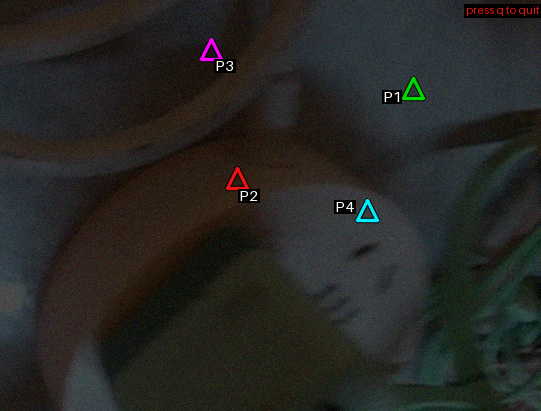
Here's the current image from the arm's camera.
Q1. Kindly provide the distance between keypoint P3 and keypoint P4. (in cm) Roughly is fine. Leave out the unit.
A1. 5

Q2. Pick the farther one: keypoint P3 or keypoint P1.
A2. keypoint P1

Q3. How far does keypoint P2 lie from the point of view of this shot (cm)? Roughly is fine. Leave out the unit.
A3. 14

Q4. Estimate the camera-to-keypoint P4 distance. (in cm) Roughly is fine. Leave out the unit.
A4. 15

